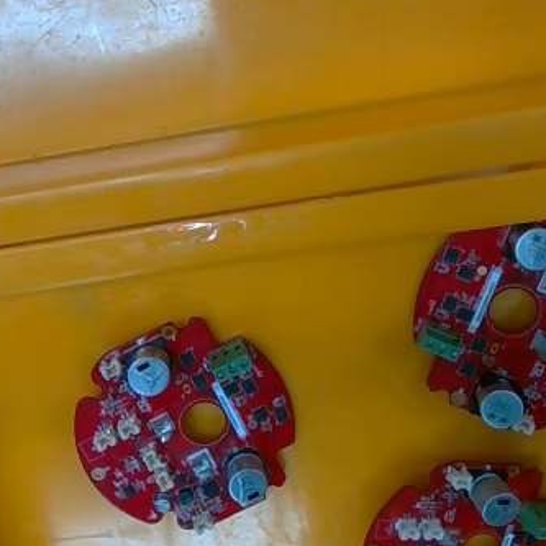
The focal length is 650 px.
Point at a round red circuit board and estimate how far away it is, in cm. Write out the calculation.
Position in the image: (415, 528)
Edge pixels: (366, 537), (525, 530)
Apparent span = √((525 - 366)² + (537 - 530)²) = 159 px
Real span ≈ 7.2 cm
Distance from the camera = focal length · real span / apparent span = 650 · 7.2 / 159 = 29.4 cm
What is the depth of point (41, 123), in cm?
24.4
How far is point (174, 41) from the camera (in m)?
0.233
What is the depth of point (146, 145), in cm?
24.2
